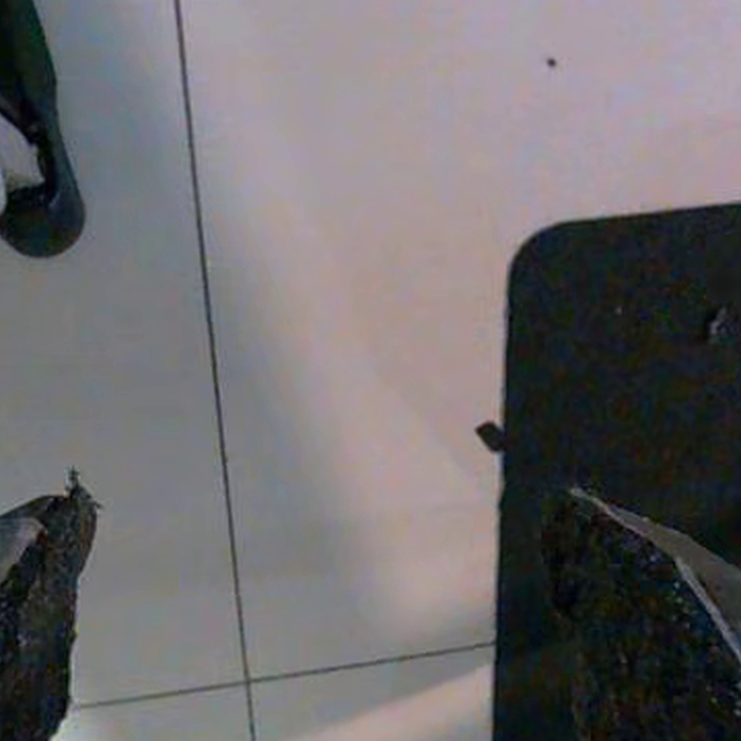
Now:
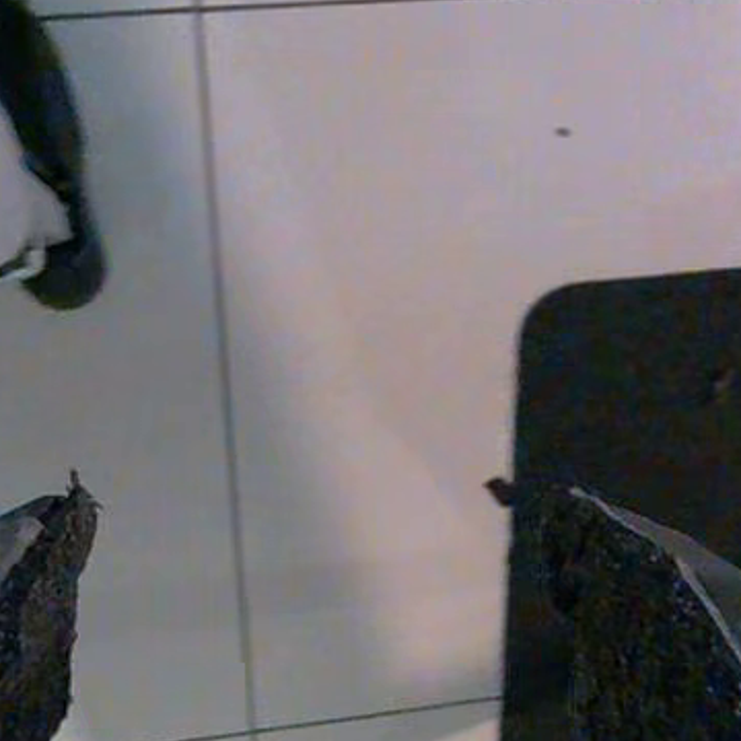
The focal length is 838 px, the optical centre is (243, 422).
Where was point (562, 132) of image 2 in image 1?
[550, 63]
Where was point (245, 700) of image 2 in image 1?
[241, 651]
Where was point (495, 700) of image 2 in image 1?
[488, 647]
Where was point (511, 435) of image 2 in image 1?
[501, 379]
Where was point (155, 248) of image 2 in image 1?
[134, 192]
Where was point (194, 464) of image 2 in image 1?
[180, 414]
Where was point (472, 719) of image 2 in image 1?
[466, 666]
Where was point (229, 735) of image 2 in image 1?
[226, 685]
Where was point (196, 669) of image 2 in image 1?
[188, 621]
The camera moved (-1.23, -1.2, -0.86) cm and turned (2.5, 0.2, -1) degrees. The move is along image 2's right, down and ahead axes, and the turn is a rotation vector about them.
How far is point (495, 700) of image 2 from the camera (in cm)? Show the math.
Same point in image 1: (488, 647)
Lens distortion: small
With the camera's turn undone = (488, 647) rotated by (-2.5, -0.2, 1) degrees = (484, 691)
Parallax in x = 484 - 495 = -11 px
Pixels from centre = 484 - 243 = 241 px
Depth = (focal length × move right - pixels from centre × move ahead) / parallax = (838 × (-1.23) - 241 × (-0.86)) / (-11) = (-1030.74 - (-207.26)) / (-11) = -823.48 / (-11) = 74.9 cm
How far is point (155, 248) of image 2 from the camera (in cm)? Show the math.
Same point in image 1: (134, 192)
Lens distortion: small
With the camera's turn undone = (134, 192) rotated by (-2.5, -0.2, 1) degrees = (136, 229)
Parallax in x = 136 - 155 = -19 px
Pixels from centre = 136 - 243 = -107 px
Depth = (focal length × move right - pixels from centre × move ahead) / parallax = (838 × (-1.23) - (-107) × (-0.86)) / (-19) = (-1030.74 - 92.02) / (-19) = -1122.76 / (-19) = 59.1 cm
